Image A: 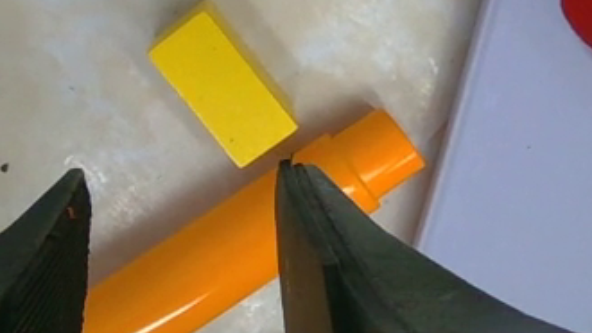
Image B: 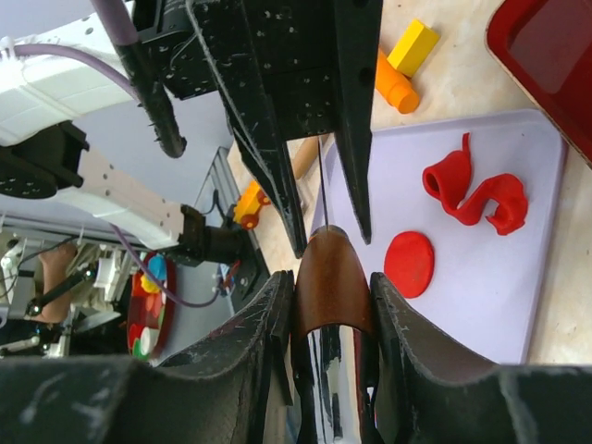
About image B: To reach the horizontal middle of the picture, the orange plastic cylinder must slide left.
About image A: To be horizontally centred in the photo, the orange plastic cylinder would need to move right.
